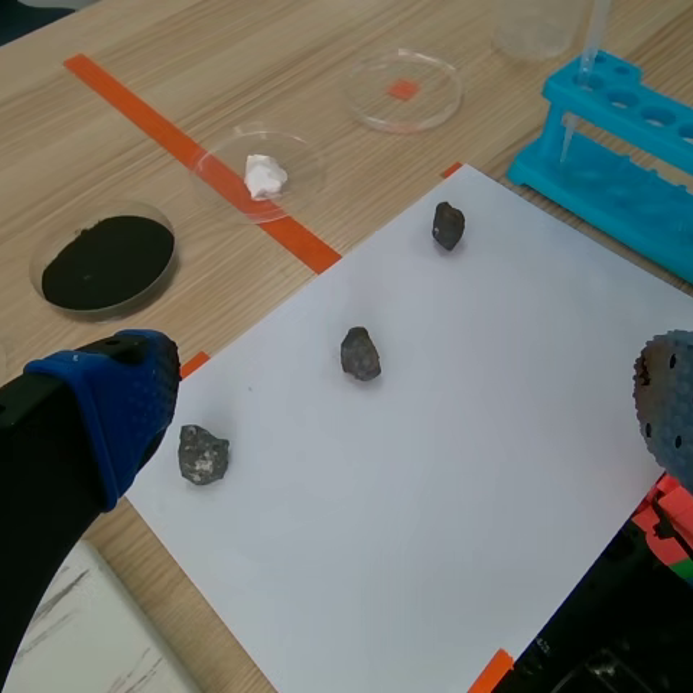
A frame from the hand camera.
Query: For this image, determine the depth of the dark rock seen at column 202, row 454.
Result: roughly 26.9 centimetres
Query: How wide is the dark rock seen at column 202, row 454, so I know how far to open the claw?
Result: roughly 2.3 centimetres
